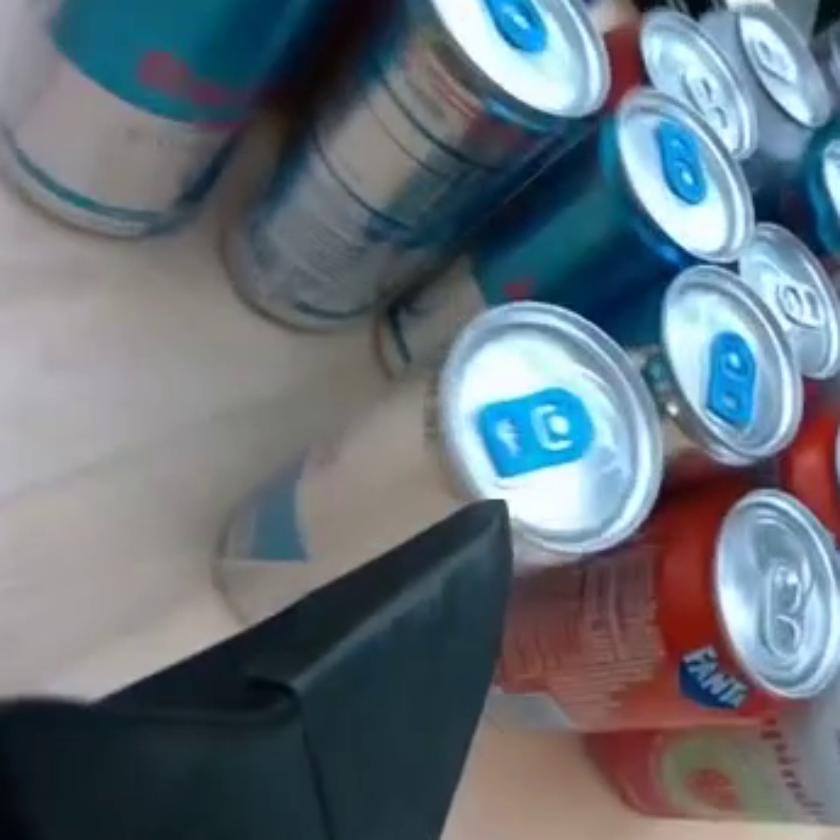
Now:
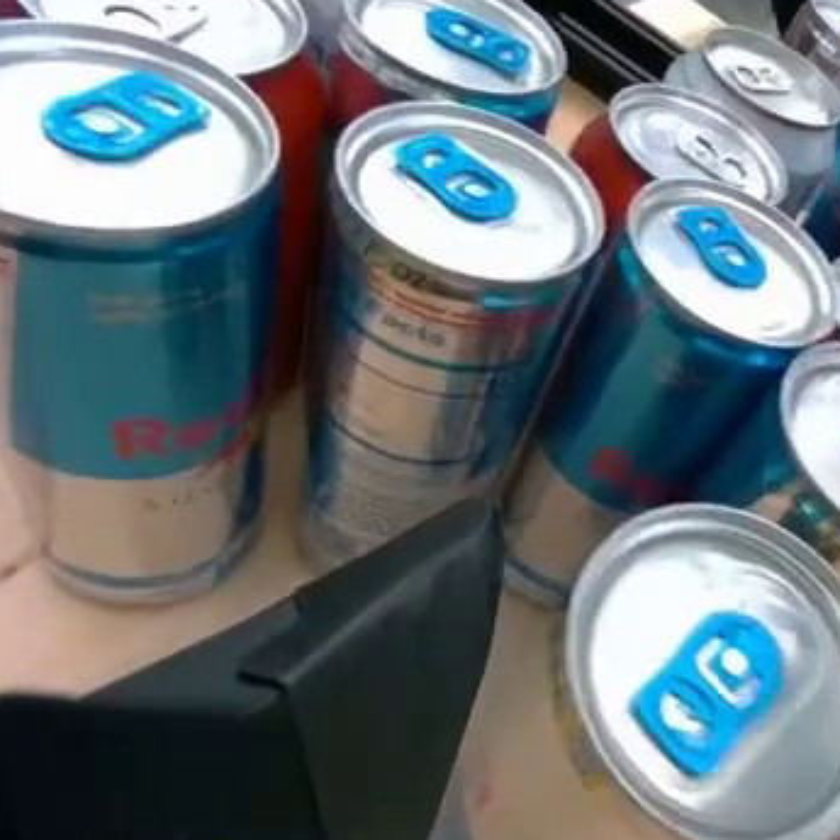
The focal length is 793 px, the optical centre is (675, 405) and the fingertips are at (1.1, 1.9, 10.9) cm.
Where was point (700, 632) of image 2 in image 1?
[543, 395]
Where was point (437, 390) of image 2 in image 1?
[419, 158]
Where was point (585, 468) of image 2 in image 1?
[499, 285]
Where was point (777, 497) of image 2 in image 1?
[637, 353]
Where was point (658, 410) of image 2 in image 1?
[575, 263]
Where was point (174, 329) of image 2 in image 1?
[239, 1]
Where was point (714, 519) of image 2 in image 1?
[583, 332]
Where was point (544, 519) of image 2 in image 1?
[444, 316]
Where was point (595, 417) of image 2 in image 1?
[526, 247]
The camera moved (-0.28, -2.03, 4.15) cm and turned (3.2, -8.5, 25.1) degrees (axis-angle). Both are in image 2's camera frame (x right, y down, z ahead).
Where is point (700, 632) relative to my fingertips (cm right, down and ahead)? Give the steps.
In image 1: (543, 395)
Lens distortion: small
With the camera's turn undone = (543, 395) rotated by (-3.2, 8.5, -25.1) degrees = (676, 469)
Parallax in y = 469 - 632 = -163 px
Pixels from centre = 469 - 405 = 64 px
Depth = (focal length * move down - pixels from centre * move ahead) / parallax = (793 * (-2.03) - 64 * 4.15) / (-163) = (-1609.79 - 265.6) / (-163) = -1875.39 / (-163) = 11.5 cm
Right of the camera = (x - centre x) * depth / focal length = (700 - 675) * 11.5 / 793 = 0.4 cm
Down from the camera = (y - centre y) * depth / focal length = (632 - 405) * 11.5 / 793 = 3.3 cm
Offset = (right, down, depth) - fingertips = (0.4, 3.3, 11.5) - (1.1, 1.9, 10.9) = (-0.7, 1.4, 0.6) cm
Would the fingertips close on that exact spot? maybe
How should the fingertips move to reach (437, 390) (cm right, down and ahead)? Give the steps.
In image 1: (419, 158)
Lens distortion: small
With the camera's turn undone = (419, 158) rotated by (-3.2, 8.5, -25.1) degrees = (477, 313)
Parallax in y = 313 - 390 = -77 px
Pixels from centre = 313 - 405 = -92 px
Depth = (focal length * move down - pixels from centre * move ahead) / parallax = (793 * (-2.03) - (-92) * 4.15) / (-77) = (-1609.79 - (-381.8)) / (-77) = -1227.99 / (-77) = 15.9 cm
Right of the camera = (x - centre x) * depth / focal length = (437 - 675) * 15.9 / 793 = -4.8 cm
Down from the camera = (y - centre y) * depth / focal length = (390 - 405) * 15.9 / 793 = -0.3 cm
Offset = (right, down, depth) - fingertips = (-4.8, -0.3, 15.9) - (1.1, 1.9, 10.9) = (-5.9, -2.2, 5.0) cm
Would the fingertips close on that exact spot? no
